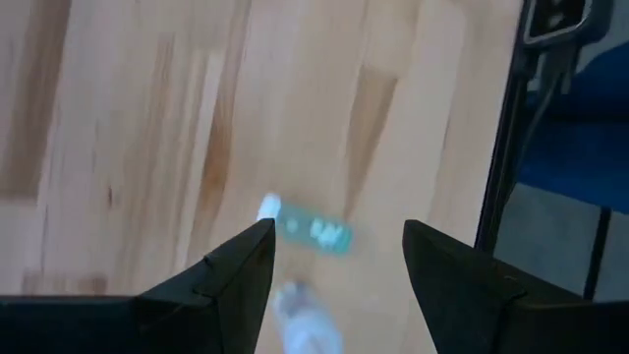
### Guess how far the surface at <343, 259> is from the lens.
The surface at <343, 259> sits about 24.1 cm away.

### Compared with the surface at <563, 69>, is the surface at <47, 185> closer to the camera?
yep

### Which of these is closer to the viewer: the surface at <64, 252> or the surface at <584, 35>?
The surface at <64, 252> is nearer the lens.

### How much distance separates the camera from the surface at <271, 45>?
About 21.4 cm from the camera.

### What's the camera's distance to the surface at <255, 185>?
I'd estimate 21.9 cm.

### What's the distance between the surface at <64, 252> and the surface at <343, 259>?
They're about 18.1 cm apart.

